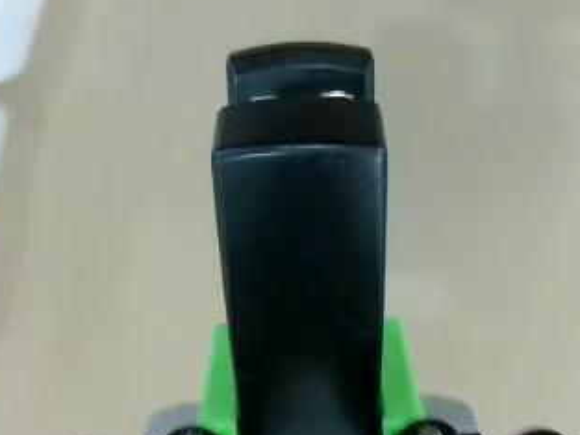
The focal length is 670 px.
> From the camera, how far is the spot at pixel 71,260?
Around 14.3 inches.
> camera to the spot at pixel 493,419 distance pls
Around 14.8 inches.
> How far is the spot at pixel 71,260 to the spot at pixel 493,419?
Around 10.3 inches.
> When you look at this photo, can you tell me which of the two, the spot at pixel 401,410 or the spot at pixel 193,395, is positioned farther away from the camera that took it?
The spot at pixel 193,395.
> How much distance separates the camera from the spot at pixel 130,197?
Around 13.8 inches.
